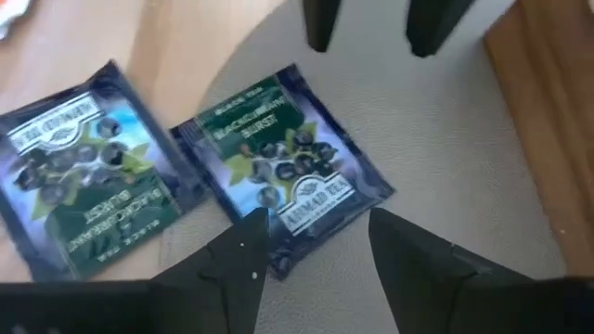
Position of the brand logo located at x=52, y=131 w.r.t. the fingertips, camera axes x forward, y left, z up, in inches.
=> [0.4, 4.2, 1.3]
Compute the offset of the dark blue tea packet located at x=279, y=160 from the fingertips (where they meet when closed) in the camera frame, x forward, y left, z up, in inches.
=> [0.8, 0.7, 0.9]
